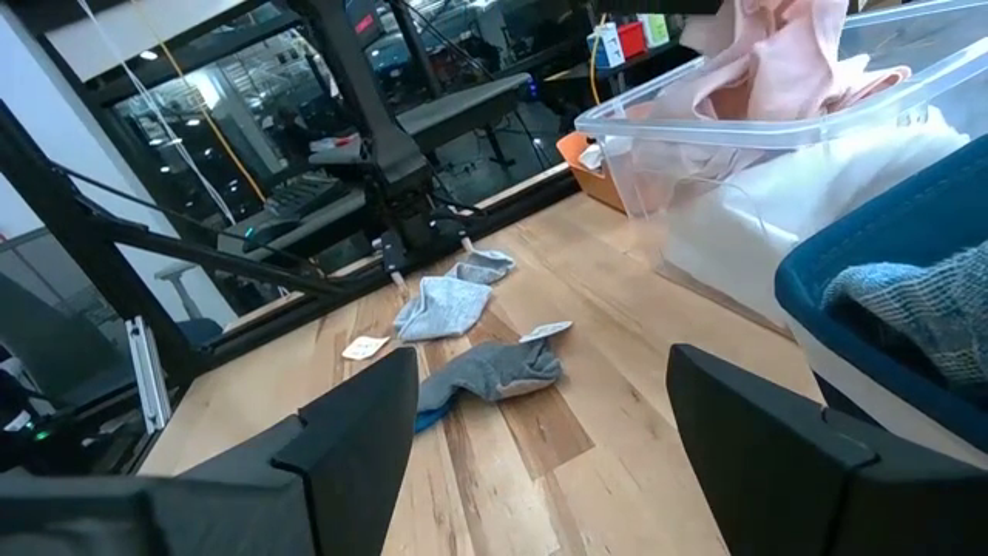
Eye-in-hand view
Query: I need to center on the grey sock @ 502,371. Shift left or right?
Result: Left
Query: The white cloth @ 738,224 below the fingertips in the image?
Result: No
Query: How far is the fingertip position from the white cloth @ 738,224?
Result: ~24.3 cm
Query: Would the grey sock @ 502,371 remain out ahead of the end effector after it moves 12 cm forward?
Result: Yes
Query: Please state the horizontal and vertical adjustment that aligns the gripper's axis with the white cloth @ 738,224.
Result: 13.2 cm to the right, 2.2 cm down
